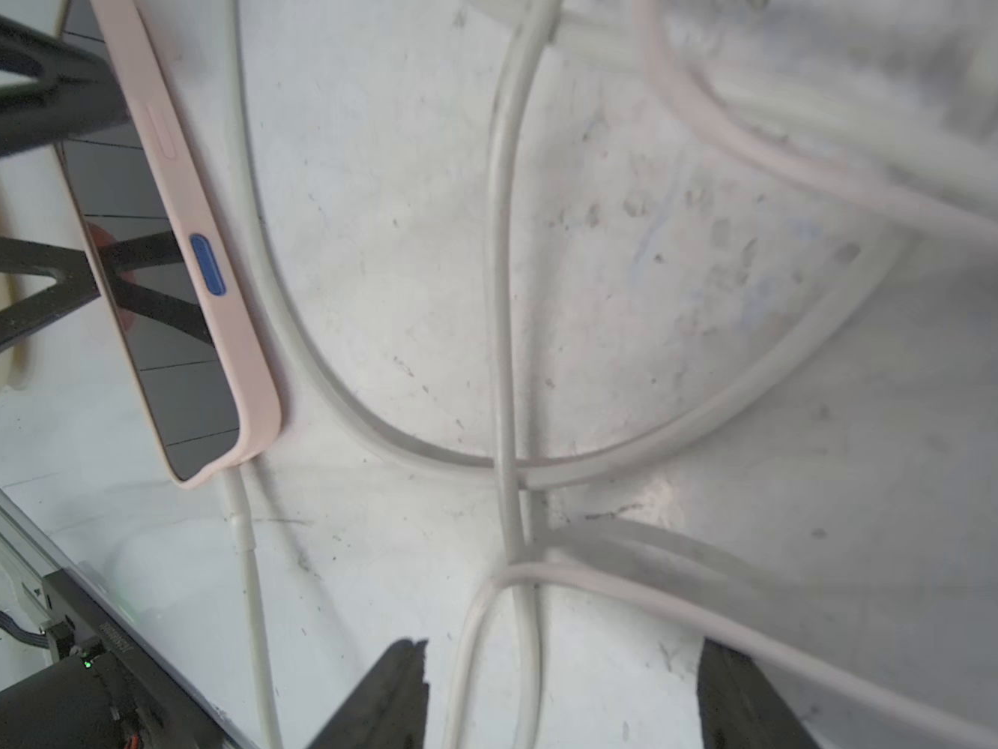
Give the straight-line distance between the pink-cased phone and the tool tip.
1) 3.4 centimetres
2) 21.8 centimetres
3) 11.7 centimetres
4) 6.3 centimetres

2

